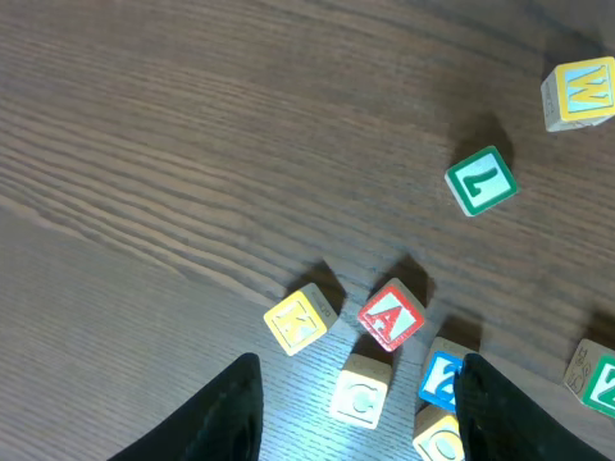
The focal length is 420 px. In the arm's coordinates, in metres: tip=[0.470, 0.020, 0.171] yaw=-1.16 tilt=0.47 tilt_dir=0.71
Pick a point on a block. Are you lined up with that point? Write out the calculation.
Block: pixel (606, 379)
Going straight down, the gripper lands at: (391, 289)
Offset right in the image ≈ 0.116 m
Offset up in the image ≈ -0.044 m
Image right, in the arm's axes = (cos(yaw), sin(yaw)) = (cos(-1.16), sin(-1.16)) = (0.399, -0.917)
Image up, in the arm's axes = (-sin(yaw), cos(yaw)) = (0.917, 0.399)
Move = offset right · image right + offset up · image up = 0.116 · (0.399, -0.917) + (-0.044) · (0.917, 0.399) = (0.006, -0.124) m
Goal = tip + move = (0.470, 0.020) + (0.006, -0.124) = (0.476, -0.104) m
Distance to move = √(0.006² + (-0.124)²) = 0.124 m
Lined up (within 0.02 m)? 0.124 ≥ 0.02, so no
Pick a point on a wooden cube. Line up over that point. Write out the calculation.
Wooden cube: pixel (303, 318)
Going straight down, the gripper lands at: (391, 289)
Offset right in the image ≈ -0.053 m
Offset up in the image ≈ -0.018 m
Image right, in the arm's axes = (cos(yaw), sin(yaw)) = (cos(-1.16), sin(-1.16)) = (0.399, -0.917)
Image up, in the arm's axes = (-sin(yaw), cos(yaw)) = (0.917, 0.399)
Move = offset right · image right + offset up · image up = -0.053 · (0.399, -0.917) + (-0.018) · (0.917, 0.399) = (-0.038, 0.041) m
Goal = tip + move = (0.470, 0.020) + (-0.038, 0.041) = (0.432, 0.061) m
Distance to move = √((-0.038)² + 0.041²) = 0.056 m
Lined up already (within 0.02 m)? 0.056 ≥ 0.02, so no
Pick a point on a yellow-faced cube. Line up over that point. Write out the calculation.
Yellow-faced cube: pixel (361, 386)
Going straight down, the gripper lands at: (391, 289)
Offset right in the image ≈ -0.017 m
Offset up in the image ≈ -0.057 m
Image right, in the arm's axes = (cos(yaw), sin(yaw)) = (cos(-1.16), sin(-1.16)) = (0.399, -0.917)
Image up, in the arm's axes = (-sin(yaw), cos(yaw)) = (0.917, 0.399)
Move = offset right · image right + offset up · image up = -0.017 · (0.399, -0.917) + (-0.057) · (0.917, 0.399) = (-0.059, -0.007) m
Goal = tip + move = (0.470, 0.020) + (-0.059, -0.007) = (0.411, 0.013) m
Distance to move = √((-0.059)² + (-0.007)²) = 0.059 m
Lined up already (within 0.02 m)? 0.059 ≥ 0.02, so no
